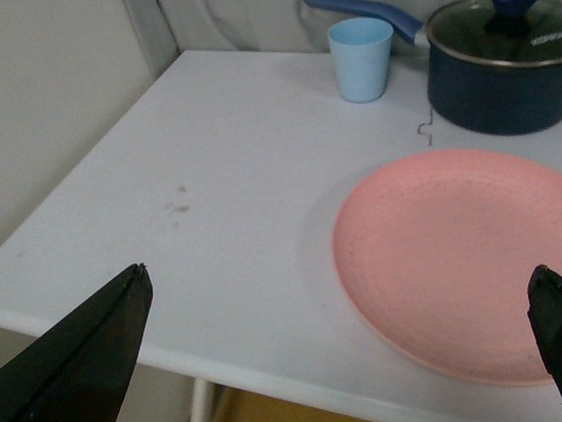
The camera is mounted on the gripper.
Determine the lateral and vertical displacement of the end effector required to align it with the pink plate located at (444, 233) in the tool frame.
right: 5.2 in, then down: 7.4 in

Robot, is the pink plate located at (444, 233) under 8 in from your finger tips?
no

